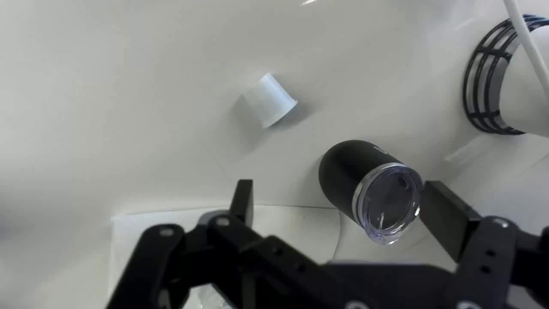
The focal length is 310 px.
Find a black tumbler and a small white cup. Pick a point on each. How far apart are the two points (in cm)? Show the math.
Black tumbler: pixel (352, 172), depth ≈ 34.9 cm
Small white cup: pixel (270, 101), depth ≈ 33.4 cm
Difference across the image ≈ 11.8 cm
Depth difference = 34.9 - 33.4 = 1.5 cm
Total distance = √(difference across the image² + depth difference²) = √(11.8² + 1.5²) = 11.9 cm
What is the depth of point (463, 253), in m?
0.09
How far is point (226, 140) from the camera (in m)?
0.37
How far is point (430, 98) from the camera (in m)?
0.43
